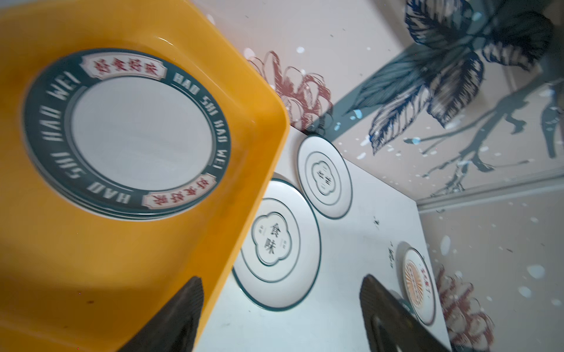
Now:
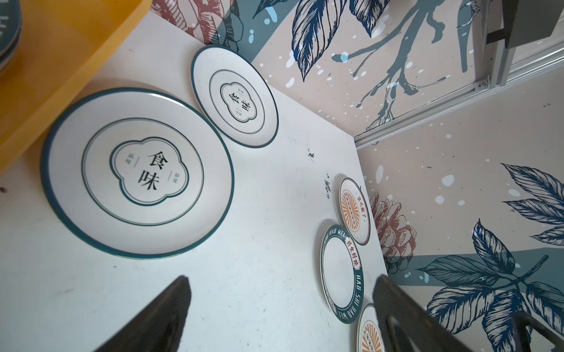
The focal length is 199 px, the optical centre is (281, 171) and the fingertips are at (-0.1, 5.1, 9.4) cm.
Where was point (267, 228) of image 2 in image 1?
[342, 294]
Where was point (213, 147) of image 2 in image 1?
[306, 220]
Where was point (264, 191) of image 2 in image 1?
[340, 258]
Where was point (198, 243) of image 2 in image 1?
[299, 303]
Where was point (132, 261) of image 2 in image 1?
[259, 308]
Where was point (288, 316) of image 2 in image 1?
out of view
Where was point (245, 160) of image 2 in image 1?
[326, 228]
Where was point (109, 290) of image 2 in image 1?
[246, 328]
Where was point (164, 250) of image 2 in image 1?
[277, 305]
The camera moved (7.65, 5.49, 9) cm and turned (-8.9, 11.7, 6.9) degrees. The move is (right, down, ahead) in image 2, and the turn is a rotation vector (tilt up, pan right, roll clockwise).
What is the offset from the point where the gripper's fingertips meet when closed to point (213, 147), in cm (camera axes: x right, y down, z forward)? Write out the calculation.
Same point in image 1: (306, 220)
Lens distortion: small
Without the rotation = (306, 220) rotated by (8.9, -11.7, -6.9) degrees = (269, 187)
Parallax in x = 269 − 213 = 56 px
Pixels from centre = 269 − 281 = -12 px
Depth = (focal length × move right − pixels from centre × move ahead) / parallax = (199 × 7.65 − (-12) × 9) / 56 = (1522.35 − (-108)) / 56 = 1630.35 / 56 = 29.1 cm
Right of the camera ≈ -10.0 cm
Down from the camera ≈ -3.3 cm
Offset = (right, down, depth) − fingertips = (-10.0, -3.3, 29.1) − (-0.1, 5.1, 9.4) = (-9.9, -8.4, 19.7) cm
If I closed now, would that point be between the fingertips? no
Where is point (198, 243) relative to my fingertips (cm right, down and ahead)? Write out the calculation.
Same point in image 1: (299, 303)
Lens distortion: small
Without the rotation = (299, 303) rotated by (8.9, -11.7, -6.9) degrees = (271, 261)
Parallax in x = 271 − 198 = 73 px
Pixels from centre = 271 − 281 = -10 px
Depth = (focal length × move right − pixels from centre × move ahead) / parallax = (199 × 7.65 − (-10) × 9) / 73 = (1522.35 − (-90)) / 73 = 1612.35 / 73 = 22.1 cm
Right of the camera ≈ -9.3 cm
Down from the camera ≈ 7.5 cm
Offset = (right, down, depth) − fingertips = (-9.3, 7.5, 22.1) − (-0.1, 5.1, 9.4) = (-9.2, 2.4, 12.7) cm
If I closed now, would that point be between the fingertips? no
